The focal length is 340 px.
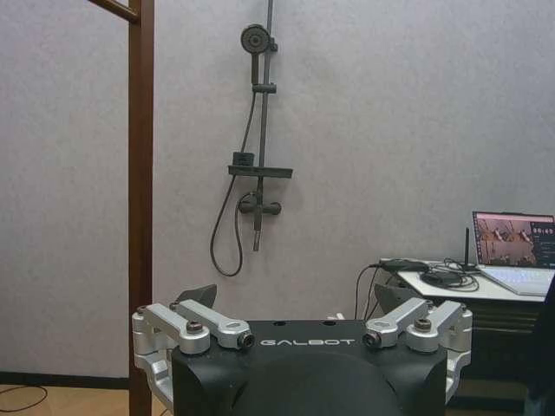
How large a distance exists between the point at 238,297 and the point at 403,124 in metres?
1.13

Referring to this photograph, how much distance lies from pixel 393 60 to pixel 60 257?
1829 millimetres

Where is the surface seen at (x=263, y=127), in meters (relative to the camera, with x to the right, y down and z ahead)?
(-0.072, -0.384, 1.520)

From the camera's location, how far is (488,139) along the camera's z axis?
157.7cm

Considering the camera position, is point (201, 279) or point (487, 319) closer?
point (487, 319)

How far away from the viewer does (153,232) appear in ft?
5.34

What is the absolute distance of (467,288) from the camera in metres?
1.18

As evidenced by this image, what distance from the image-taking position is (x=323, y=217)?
161.8 cm

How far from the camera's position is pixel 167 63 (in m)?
1.55

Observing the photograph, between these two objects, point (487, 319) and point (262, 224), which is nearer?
point (487, 319)

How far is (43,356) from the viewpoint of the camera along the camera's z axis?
1701 millimetres

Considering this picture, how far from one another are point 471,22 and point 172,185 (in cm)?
155.5

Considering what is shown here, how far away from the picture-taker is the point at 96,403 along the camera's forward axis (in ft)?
5.24

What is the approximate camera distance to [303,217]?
1.62 meters

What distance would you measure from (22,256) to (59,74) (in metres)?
0.89

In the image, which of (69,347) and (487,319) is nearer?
(487,319)

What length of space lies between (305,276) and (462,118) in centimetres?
103.7

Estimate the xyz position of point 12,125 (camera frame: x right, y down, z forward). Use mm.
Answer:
(-1251, -418, 1585)

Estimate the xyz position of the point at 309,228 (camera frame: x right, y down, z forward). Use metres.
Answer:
(0.141, 0.068, 1.624)

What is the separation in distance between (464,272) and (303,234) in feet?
2.27

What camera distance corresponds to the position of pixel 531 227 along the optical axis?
1432 mm
